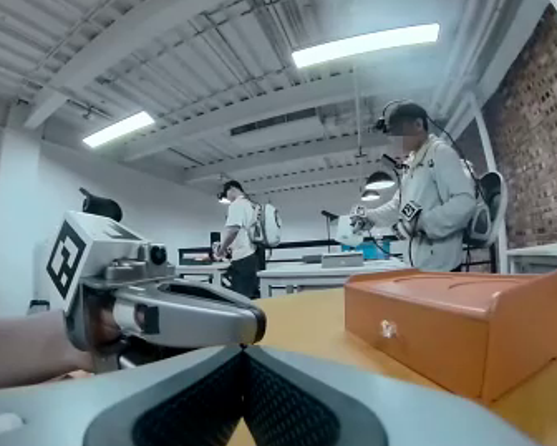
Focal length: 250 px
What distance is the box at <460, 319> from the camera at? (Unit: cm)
19.7cm
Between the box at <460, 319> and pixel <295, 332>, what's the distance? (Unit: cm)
31.1cm
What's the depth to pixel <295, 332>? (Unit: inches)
17.8in
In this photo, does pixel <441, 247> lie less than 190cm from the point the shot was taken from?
Yes
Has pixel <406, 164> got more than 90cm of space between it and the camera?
Yes
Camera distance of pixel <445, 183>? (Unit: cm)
103.0cm
